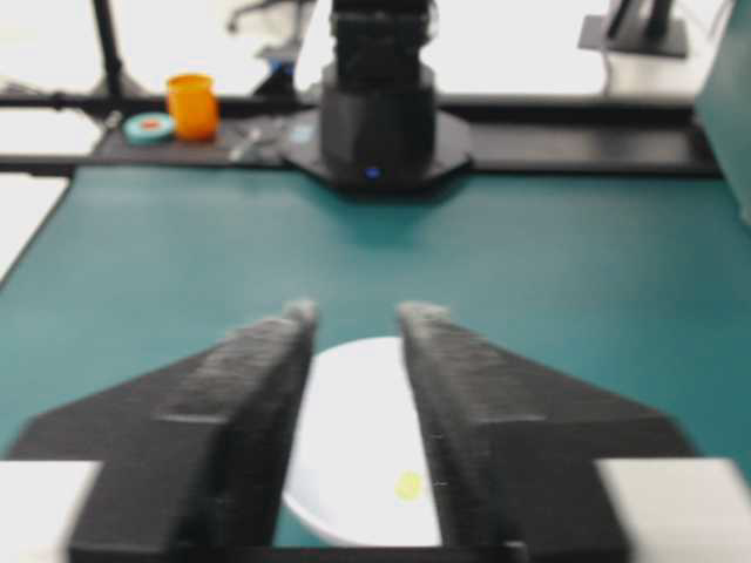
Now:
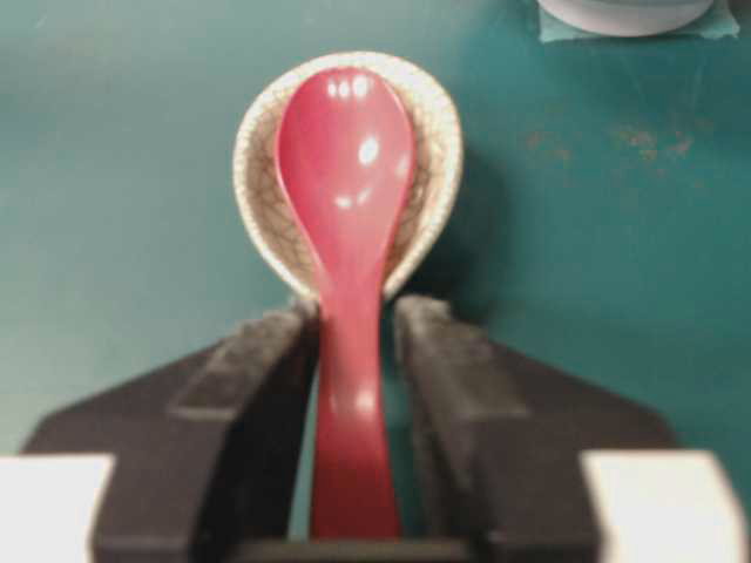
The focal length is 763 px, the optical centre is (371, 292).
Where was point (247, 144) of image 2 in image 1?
out of view
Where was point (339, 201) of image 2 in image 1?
out of view
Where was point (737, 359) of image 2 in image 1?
out of view
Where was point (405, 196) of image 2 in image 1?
out of view
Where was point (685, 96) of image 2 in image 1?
out of view
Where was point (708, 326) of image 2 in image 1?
out of view
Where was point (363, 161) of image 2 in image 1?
out of view
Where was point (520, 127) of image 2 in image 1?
out of view
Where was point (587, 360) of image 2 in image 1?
out of view
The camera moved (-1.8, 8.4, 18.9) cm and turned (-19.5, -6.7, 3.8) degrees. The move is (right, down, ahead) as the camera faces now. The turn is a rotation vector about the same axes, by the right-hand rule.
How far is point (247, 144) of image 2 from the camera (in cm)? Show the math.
Match in image 1: out of view, so can't triangulate
Estimated depth ~ 20.7 cm
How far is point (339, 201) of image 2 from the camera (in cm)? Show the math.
Match in image 1: out of view, so can't triangulate
Estimated depth ~ 19.9 cm
